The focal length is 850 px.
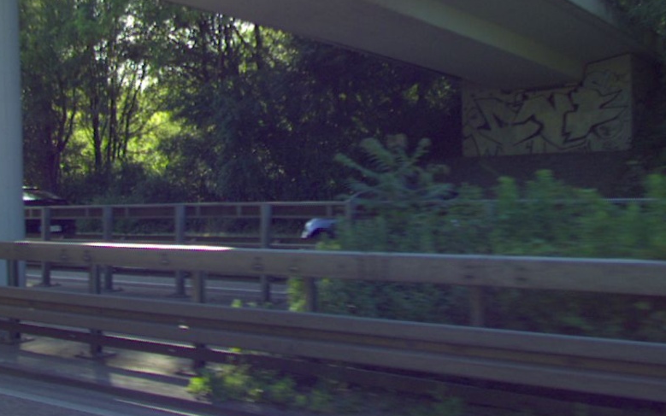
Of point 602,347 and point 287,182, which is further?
point 287,182

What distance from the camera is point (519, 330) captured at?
605 cm

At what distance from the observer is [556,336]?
6269 millimetres

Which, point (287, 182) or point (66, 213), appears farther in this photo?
point (287, 182)

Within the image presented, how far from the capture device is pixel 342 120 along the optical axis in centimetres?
2666

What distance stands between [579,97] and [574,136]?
3.83 feet

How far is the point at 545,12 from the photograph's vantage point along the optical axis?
2191cm

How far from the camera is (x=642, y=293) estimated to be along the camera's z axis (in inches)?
212

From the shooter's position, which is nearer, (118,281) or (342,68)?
(118,281)

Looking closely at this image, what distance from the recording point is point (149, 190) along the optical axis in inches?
1218

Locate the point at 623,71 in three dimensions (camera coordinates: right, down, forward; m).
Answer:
(8.58, -4.03, 27.69)

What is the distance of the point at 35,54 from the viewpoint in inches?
1233

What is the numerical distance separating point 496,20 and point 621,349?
58.2 feet

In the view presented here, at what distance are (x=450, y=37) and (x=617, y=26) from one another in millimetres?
5984

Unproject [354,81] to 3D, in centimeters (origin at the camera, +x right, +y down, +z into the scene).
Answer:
(56, -369, 2594)

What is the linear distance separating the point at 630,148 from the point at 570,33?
5.06 metres

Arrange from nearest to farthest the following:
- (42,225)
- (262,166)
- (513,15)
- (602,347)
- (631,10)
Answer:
(602,347), (42,225), (513,15), (631,10), (262,166)

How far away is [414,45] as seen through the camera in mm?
21575

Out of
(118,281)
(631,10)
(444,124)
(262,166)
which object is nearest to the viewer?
(118,281)

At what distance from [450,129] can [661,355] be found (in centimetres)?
2789

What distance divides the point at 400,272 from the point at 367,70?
21.1 metres

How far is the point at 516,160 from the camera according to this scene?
92.4ft

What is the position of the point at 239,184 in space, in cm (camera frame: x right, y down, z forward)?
(-297, -72, 2671)
